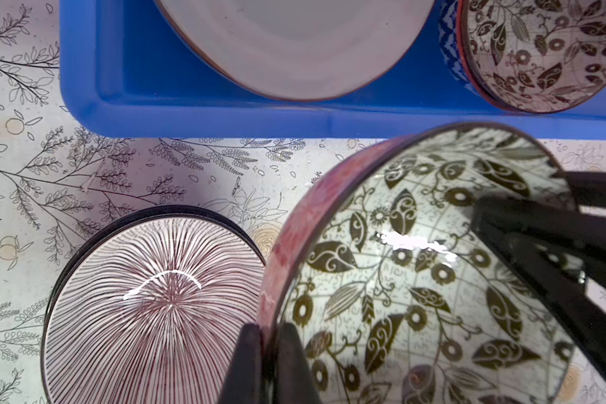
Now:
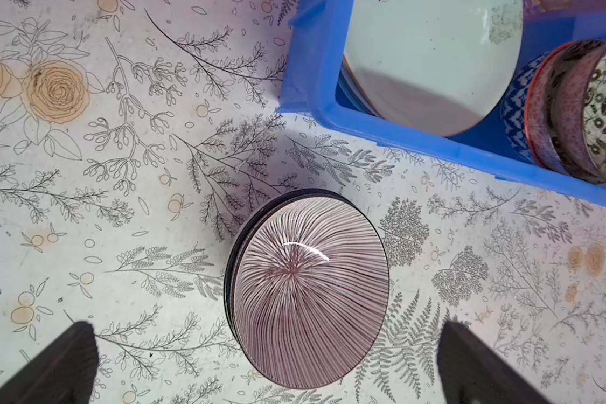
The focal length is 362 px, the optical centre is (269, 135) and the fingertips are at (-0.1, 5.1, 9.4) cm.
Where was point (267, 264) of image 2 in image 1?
[135, 301]
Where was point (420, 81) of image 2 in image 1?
[309, 23]
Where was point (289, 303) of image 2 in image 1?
[174, 340]
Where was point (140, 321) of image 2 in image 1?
out of view
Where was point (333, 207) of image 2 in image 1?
[190, 223]
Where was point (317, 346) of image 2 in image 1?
[208, 389]
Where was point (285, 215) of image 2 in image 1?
[139, 242]
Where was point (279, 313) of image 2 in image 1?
[160, 355]
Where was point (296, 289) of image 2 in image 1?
[183, 320]
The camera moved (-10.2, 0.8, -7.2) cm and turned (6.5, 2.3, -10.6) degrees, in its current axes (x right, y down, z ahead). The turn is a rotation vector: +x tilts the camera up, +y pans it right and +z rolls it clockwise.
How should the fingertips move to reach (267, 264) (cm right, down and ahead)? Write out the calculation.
Same point in image 1: (135, 301)
Lens distortion: small
With the camera's turn undone = (135, 301) rotated by (-6.5, -2.3, 10.6) degrees = (75, 325)
Disparity in x = 75 - 267 = -192 px
Pixels from centre = 75 - 269 = -194 px
Depth = (focal length * move right - pixels from centre * move ahead) / disparity = (362 * (-10.2) - (-194) * (-7.2)) / (-192) = (-3692.4 - 1396.8) / (-192) = -5089.2 / (-192) = 26.5 cm
Right of the camera ≈ -0.2 cm
Down from the camera ≈ 8.8 cm
From the fingertips = (right, down, depth) - fingertips = (-0.2, 8.8, 26.5) - (-0.1, 5.1, 9.4) = (-0.1, 3.7, 17.1) cm
Between the fingers? no
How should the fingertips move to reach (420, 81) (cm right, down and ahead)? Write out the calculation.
Same point in image 1: (309, 23)
Lens distortion: small
With the camera's turn undone = (309, 23) rotated by (-6.5, -2.3, 10.6) degrees = (309, 74)
Disparity in x = 309 - 420 = -111 px
Pixels from centre = 309 - 269 = 40 px
Depth = (focal length * move right - pixels from centre * move ahead) / disparity = (362 * (-10.2) - 40 * (-7.2)) / (-111) = (-3692.4 - (-288)) / (-111) = -3404.4 / (-111) = 30.7 cm
Right of the camera ≈ 12.8 cm
Down from the camera ≈ -4.3 cm
From the fingertips = (right, down, depth) - fingertips = (12.8, -4.3, 30.7) - (-0.1, 5.1, 9.4) = (12.9, -9.4, 21.3) cm
Between the fingers? no
